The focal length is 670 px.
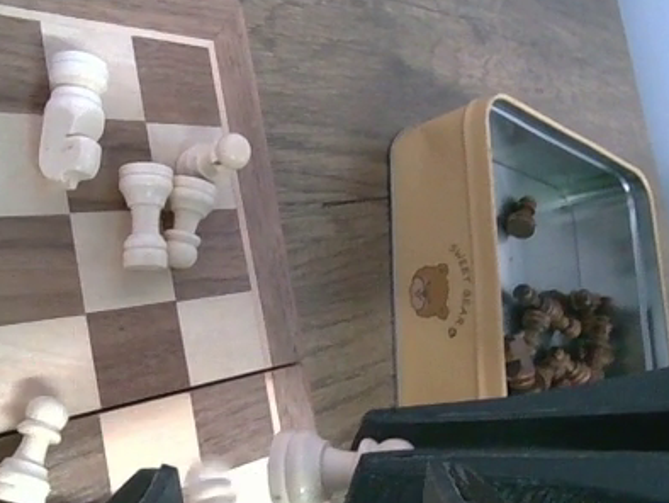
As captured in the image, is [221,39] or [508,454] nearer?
[508,454]

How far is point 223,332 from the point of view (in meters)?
0.222

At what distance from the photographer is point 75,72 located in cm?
18.6

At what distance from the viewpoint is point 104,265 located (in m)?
0.197

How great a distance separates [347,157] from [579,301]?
0.179 metres

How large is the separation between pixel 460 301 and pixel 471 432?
17.4 centimetres

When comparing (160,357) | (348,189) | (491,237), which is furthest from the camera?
(348,189)

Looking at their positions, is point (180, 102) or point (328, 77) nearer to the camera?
point (180, 102)

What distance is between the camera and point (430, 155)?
1.062 ft

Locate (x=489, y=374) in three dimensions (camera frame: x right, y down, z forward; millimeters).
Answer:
(65, 52, 283)

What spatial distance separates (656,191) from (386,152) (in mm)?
361

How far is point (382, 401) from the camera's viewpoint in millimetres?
308

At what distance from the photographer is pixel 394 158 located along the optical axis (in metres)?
0.340

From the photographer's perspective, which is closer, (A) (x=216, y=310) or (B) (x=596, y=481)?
(B) (x=596, y=481)

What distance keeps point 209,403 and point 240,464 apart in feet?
0.077

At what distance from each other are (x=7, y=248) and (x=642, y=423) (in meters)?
0.159

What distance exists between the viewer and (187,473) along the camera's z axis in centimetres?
20.3

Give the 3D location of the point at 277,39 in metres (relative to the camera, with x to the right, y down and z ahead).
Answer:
(-0.026, -0.096, 0.302)

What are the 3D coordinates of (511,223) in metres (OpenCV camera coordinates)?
(0.103, -0.016, 0.395)

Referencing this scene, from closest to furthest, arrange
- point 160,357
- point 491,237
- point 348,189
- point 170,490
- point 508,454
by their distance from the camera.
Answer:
point 170,490
point 508,454
point 160,357
point 491,237
point 348,189

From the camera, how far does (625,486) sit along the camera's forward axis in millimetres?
104

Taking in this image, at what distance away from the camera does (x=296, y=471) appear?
12.3 centimetres

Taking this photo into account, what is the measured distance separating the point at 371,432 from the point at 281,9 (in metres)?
0.233
